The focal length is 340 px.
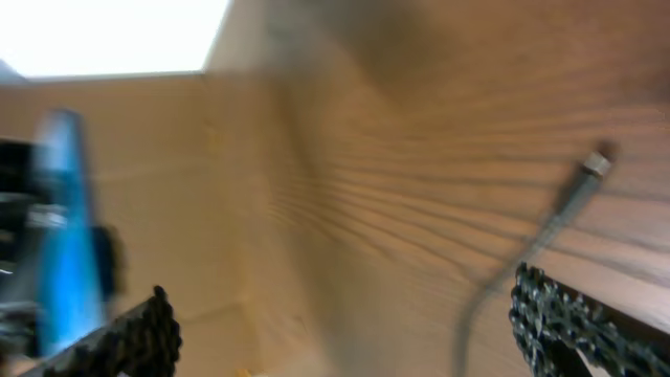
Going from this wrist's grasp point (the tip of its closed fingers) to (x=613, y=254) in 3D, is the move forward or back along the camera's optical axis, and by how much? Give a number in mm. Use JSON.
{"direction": "forward", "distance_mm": 37}

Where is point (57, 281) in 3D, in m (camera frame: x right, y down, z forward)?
(-0.161, 0.055, 0.197)

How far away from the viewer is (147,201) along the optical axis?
2.620 feet

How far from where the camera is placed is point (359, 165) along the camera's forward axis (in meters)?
0.284

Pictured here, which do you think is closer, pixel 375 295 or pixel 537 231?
pixel 537 231

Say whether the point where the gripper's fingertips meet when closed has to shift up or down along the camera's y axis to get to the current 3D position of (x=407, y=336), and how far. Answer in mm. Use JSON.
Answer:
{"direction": "down", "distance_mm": 85}

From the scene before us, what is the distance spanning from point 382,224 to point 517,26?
164mm

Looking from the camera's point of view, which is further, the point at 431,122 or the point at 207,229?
the point at 207,229

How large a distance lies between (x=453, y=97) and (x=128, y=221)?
2.666ft

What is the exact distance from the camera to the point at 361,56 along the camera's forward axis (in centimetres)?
25.1

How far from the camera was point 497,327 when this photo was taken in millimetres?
189

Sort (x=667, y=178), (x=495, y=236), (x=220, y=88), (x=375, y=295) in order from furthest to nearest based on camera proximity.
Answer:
(x=220, y=88) → (x=375, y=295) → (x=495, y=236) → (x=667, y=178)

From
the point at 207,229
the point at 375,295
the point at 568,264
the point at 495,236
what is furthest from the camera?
the point at 207,229

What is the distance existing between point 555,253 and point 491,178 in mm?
45

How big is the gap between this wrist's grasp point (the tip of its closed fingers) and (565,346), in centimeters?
5.4

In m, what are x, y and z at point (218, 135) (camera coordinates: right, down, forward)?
(-0.267, -0.120, 0.797)

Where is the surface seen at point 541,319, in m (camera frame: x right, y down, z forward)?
(0.049, 0.031, 0.078)

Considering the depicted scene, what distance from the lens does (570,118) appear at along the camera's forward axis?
13.7 cm

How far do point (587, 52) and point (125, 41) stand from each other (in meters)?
0.735

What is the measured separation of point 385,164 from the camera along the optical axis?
0.824 ft

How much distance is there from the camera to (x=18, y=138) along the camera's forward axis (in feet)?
2.265

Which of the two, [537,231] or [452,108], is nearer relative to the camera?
[537,231]

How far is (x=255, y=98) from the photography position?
19.45 inches

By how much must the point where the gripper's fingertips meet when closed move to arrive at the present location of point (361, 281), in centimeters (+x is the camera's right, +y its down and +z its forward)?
(2.8, 5.4, 22.5)

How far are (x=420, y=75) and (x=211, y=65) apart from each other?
631 mm

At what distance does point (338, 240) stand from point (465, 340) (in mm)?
159

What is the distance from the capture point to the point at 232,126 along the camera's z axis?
65.4 cm
